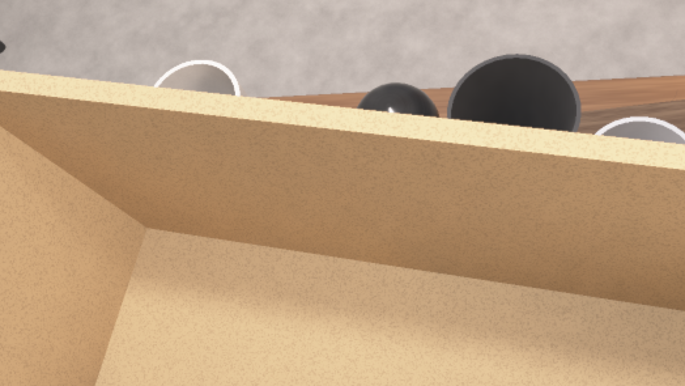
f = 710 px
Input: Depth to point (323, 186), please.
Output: Approximately 40.3 cm.
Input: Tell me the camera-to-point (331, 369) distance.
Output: 50.7 cm or so.
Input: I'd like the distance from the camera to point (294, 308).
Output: I'd say 53.2 cm.
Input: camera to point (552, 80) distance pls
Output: Estimated at 48.2 cm.
